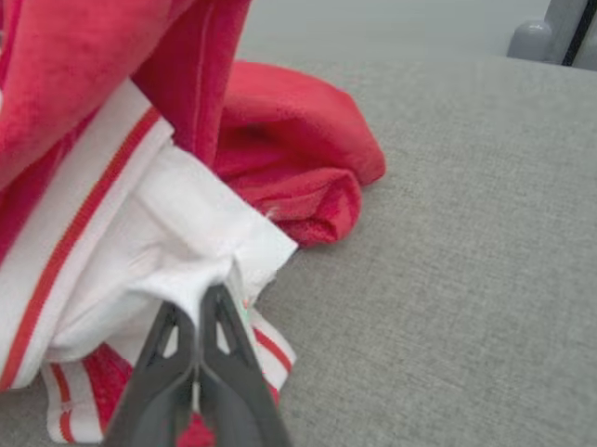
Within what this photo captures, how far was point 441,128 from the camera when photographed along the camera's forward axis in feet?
0.81

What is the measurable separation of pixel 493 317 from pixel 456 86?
0.15 metres

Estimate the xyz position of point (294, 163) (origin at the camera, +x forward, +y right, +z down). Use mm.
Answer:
(171, -2, -21)

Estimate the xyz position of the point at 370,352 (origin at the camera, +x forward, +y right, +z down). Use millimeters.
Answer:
(159, 23, 43)

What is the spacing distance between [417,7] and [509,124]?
1.456ft

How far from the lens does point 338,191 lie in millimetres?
177

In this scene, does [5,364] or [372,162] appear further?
[372,162]

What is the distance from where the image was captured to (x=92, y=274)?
0.332 feet

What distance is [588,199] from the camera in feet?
0.69

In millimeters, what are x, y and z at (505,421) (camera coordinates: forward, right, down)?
(145, 59, 58)

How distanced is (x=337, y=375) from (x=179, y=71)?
10.5 centimetres

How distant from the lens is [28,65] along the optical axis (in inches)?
2.78

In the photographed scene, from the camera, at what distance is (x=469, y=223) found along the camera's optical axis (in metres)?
0.20

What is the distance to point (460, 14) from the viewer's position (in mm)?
620

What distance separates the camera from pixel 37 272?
9.4 cm

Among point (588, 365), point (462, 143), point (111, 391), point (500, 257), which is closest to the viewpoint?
point (111, 391)

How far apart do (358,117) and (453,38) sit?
51.7 cm

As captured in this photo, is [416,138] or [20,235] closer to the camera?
[20,235]

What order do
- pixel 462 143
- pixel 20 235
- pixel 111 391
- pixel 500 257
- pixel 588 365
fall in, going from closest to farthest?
1. pixel 20 235
2. pixel 111 391
3. pixel 588 365
4. pixel 500 257
5. pixel 462 143

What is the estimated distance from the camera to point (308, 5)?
0.68 metres

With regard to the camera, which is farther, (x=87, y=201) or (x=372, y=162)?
(x=372, y=162)

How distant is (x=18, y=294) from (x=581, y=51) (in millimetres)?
651

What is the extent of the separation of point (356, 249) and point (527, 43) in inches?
20.62
